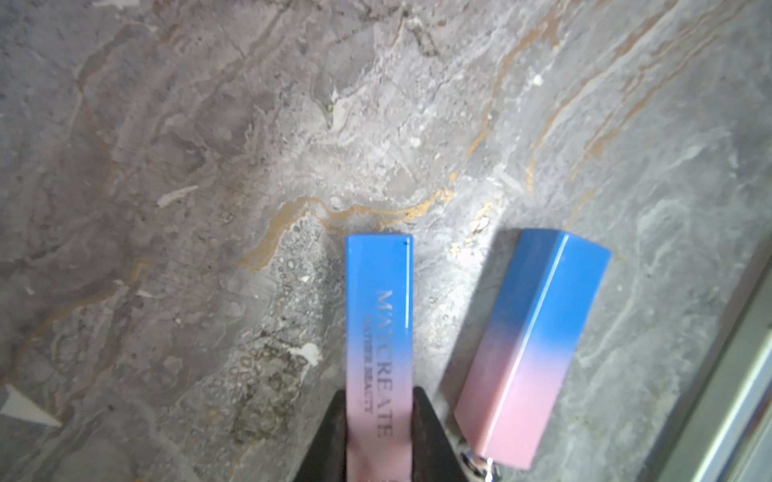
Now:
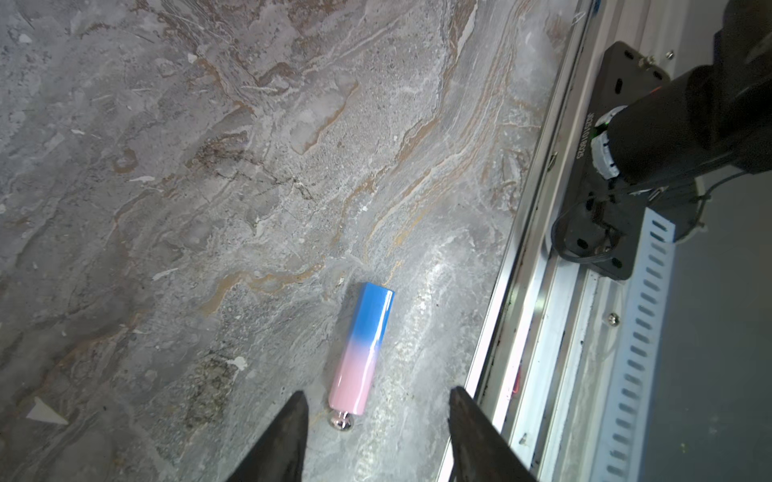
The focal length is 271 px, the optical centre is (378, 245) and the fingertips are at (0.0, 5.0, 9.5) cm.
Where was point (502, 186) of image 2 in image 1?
out of view
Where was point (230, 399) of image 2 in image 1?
[298, 407]
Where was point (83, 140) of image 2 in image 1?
out of view
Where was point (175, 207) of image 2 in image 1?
[184, 66]
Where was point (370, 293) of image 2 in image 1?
[567, 252]
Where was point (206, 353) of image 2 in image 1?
[256, 335]
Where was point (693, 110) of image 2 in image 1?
out of view
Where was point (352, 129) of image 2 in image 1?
out of view
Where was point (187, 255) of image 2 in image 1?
[212, 162]
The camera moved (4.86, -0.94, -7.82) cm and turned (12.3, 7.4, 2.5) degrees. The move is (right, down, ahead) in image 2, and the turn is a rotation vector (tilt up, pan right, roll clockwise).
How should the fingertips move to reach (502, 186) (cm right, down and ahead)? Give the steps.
Same point in image 1: out of view, so can't triangulate
Estimated depth ≈ 21.2 cm
Right of the camera ≈ 9.7 cm
Down from the camera ≈ -4.4 cm
Offset = (right, down, depth) - fingertips = (9.7, -4.4, 21.2) - (0.0, 5.0, 9.5) = (9.7, -9.4, 11.7) cm
Would closing now pinch that exact spot? no
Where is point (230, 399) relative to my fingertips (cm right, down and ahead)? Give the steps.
Same point in image 1: (298, 407)
Lens distortion: small
With the camera's turn undone = (298, 407) rotated by (-12.3, -7.4, -2.5) degrees = (249, 517)
Shift in y = 517 - 399 = 118 px
Pixels from centre = 517 - 245 = 272 px
Depth = (focal length × move down - pixels from centre × move ahead) / shift = (271 × (-0.94) - 272 × (-7.82)) / 118 = (-254.74 - (-2127.04)) / 118 = 1872.3 / 118 = 15.9 cm
Right of the camera ≈ -8.7 cm
Down from the camera ≈ 8.4 cm
Offset = (right, down, depth) - fingertips = (-8.7, 8.4, 15.9) - (0.0, 5.0, 9.5) = (-8.7, 3.4, 6.4) cm
Would closing now pinch that exact spot? no
